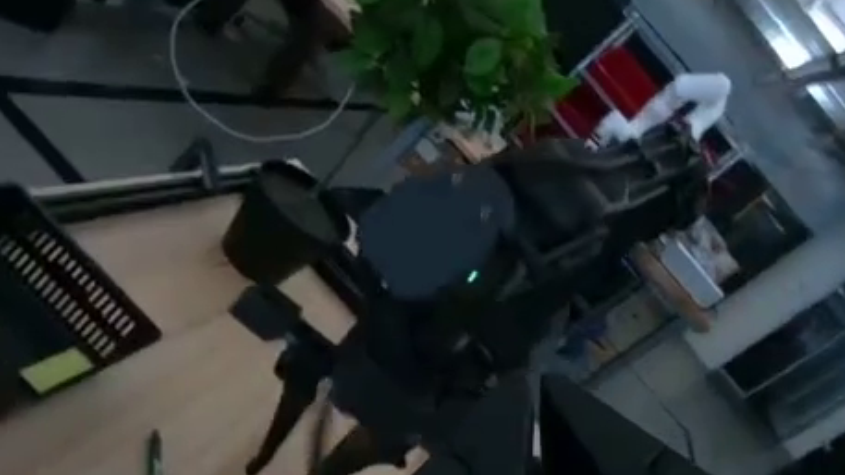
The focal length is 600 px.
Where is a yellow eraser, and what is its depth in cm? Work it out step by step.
Position in the image: (67, 365)
Opposite edges: (29, 383), (83, 356)
Apparent size = sqrt((83 - 29)**2 + (383 - 356)**2) = 60 px
True size ~ 3.9 cm
Distance = focal length * true size / apparent size = 600 * 3.9 / 60 = 39.0 cm
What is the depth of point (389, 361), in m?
0.324
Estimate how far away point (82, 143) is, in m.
1.805
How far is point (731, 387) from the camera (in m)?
4.578
